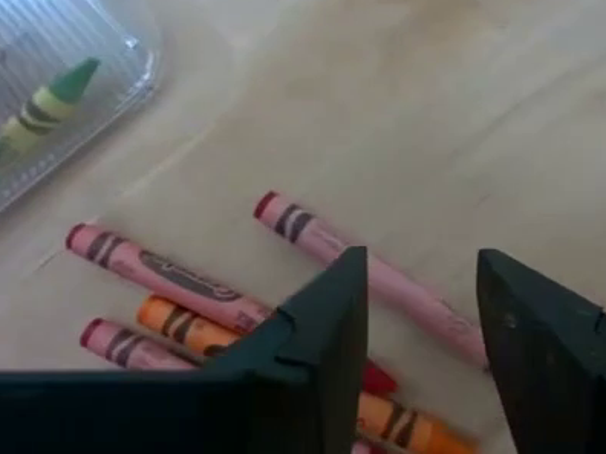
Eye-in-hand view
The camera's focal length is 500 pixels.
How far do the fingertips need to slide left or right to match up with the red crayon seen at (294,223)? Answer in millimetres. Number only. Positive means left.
+32
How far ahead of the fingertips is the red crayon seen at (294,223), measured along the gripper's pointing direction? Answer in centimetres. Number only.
2.0
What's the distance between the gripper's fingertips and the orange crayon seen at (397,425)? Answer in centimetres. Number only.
4.1
